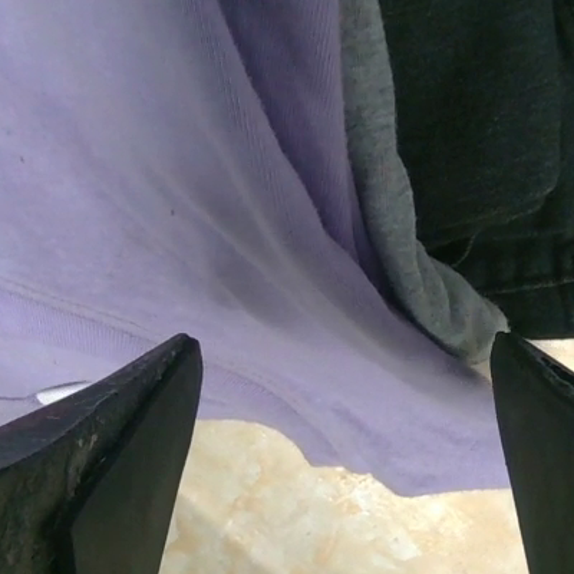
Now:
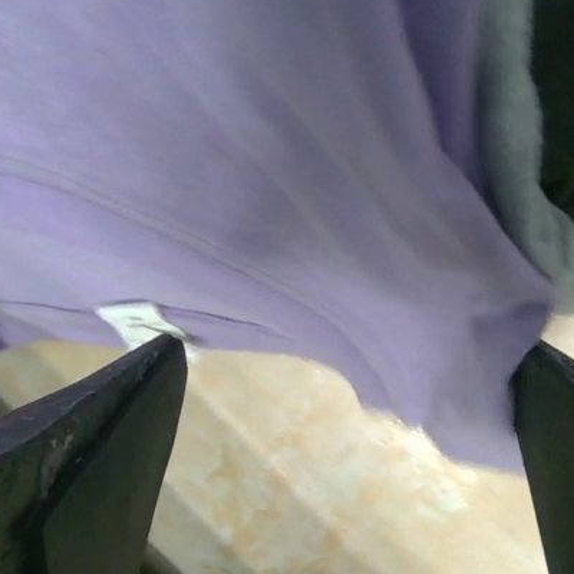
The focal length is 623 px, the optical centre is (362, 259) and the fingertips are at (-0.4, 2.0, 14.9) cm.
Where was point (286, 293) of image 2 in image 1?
[217, 364]
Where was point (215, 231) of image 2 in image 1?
[143, 314]
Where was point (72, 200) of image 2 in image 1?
[2, 295]
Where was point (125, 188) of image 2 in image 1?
[53, 282]
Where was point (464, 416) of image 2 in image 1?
[406, 461]
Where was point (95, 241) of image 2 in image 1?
[30, 333]
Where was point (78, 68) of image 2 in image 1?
out of view
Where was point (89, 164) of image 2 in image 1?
[16, 261]
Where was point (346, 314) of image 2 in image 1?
[279, 379]
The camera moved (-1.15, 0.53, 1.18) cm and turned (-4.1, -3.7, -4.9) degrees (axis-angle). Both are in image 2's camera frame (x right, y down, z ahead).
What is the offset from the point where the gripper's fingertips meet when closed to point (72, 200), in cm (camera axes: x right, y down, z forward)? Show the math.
Match in image 1: (2, 295)
Lens distortion: small
With the camera's turn undone = (2, 295) rotated by (4.1, 3.7, 4.9) degrees = (54, 222)
Parallax in y = 222 - 200 = 22 px
Pixels from centre = 222 - 259 = -37 px
Depth = (focal length * move down - pixels from centre * move ahead) / parallax = (623 * 0.53 - (-37) * 1.18) / 22 = (330.19 - (-43.66)) / 22 = 373.85 / 22 = 17.0 cm
Right of the camera = (x - centre x) * depth / focal length = (72 - 362) * 17.0 / 623 = -7.9 cm
Down from the camera = (y - centre y) * depth / focal length = (200 - 259) * 17.0 / 623 = -1.6 cm
From the fingertips = (right, down, depth) - fingertips = (-7.9, -1.6, 17.0) - (-0.4, 2.0, 14.9) = (-7.5, -3.6, 2.1) cm
Between the fingers? no
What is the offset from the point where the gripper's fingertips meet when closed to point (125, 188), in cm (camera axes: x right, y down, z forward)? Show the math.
Match in image 1: (53, 282)
Lens distortion: small
With the camera's turn undone = (53, 282) rotated by (4.1, 3.7, 4.9) degrees = (102, 213)
Parallax in y = 213 - 188 = 25 px
Pixels from centre = 213 - 259 = -46 px
Depth = (focal length * move down - pixels from centre * move ahead) / parallax = (623 * 0.53 - (-46) * 1.18) / 25 = (330.19 - (-54.28)) / 25 = 384.47 / 25 = 15.4 cm
Right of the camera = (x - centre x) * depth / focal length = (125 - 362) * 15.4 / 623 = -5.9 cm
Down from the camera = (y - centre y) * depth / focal length = (188 - 259) * 15.4 / 623 = -1.8 cm
From the fingertips = (right, down, depth) - fingertips = (-5.9, -1.8, 15.4) - (-0.4, 2.0, 14.9) = (-5.5, -3.8, 0.5) cm
Between the fingers? no
